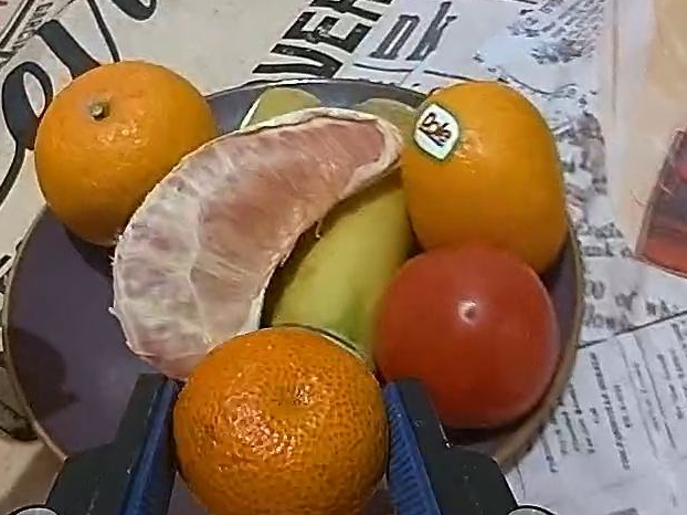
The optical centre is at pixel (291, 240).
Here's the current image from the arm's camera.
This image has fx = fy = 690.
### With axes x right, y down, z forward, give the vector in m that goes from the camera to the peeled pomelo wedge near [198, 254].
-0.020, 0.006, 0.183

